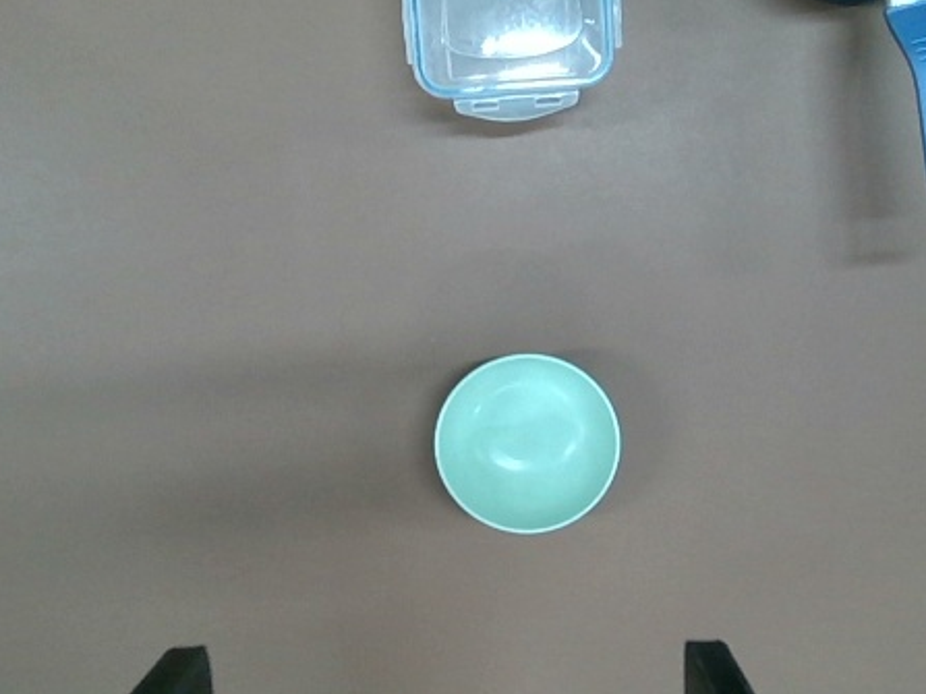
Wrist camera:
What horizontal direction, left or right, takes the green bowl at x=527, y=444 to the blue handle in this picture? Right.
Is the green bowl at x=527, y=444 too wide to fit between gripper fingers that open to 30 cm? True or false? False.
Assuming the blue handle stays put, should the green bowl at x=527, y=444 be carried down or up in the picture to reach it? Up.
